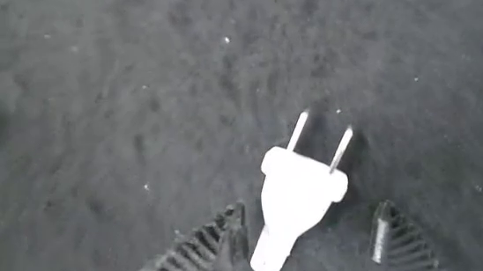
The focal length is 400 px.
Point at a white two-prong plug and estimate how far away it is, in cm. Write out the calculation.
Location: (302, 186)
Edges: (262, 191), (341, 200)
Size in the image = √((341 − 262)² + (200 − 191)²) = 80 px
Real size ≈ 2.4 cm
Distance from the camera = focal length × real size ÷ size in the image = 400 × 2.4 ÷ 80 = 12.0 cm
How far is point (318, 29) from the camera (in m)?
0.113
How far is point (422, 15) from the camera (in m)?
0.109
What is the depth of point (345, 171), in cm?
12.1
